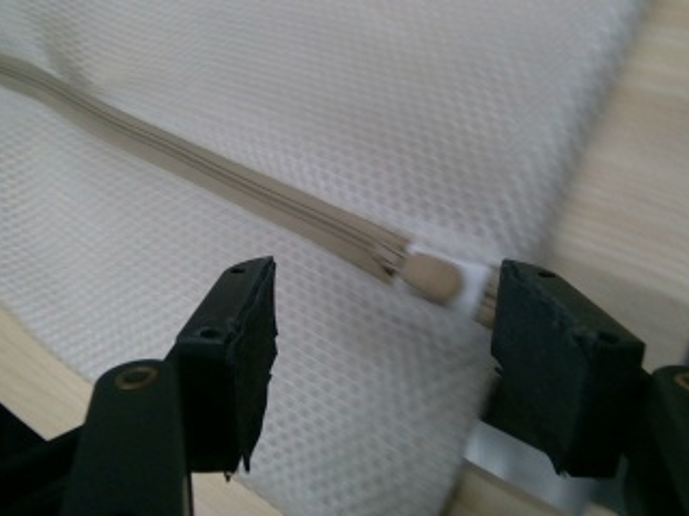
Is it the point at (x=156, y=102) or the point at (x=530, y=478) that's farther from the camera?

It would be the point at (x=156, y=102).

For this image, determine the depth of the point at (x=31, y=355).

Estimated at 0.182 m.

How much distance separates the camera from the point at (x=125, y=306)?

0.172 m from the camera.

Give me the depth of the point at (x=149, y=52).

0.194 m from the camera.

